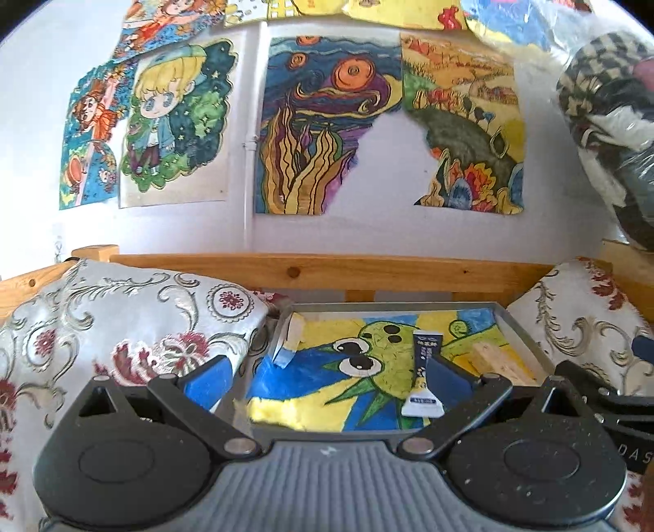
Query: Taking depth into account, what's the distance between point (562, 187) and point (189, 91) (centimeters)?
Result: 80.9 cm
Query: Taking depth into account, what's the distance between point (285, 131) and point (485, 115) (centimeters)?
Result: 38.6 cm
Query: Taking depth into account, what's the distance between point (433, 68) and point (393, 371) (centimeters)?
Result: 54.9 cm
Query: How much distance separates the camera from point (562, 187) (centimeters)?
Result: 49.3 cm
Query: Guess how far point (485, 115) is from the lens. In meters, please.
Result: 0.466 m
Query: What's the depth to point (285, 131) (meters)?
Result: 0.490 m
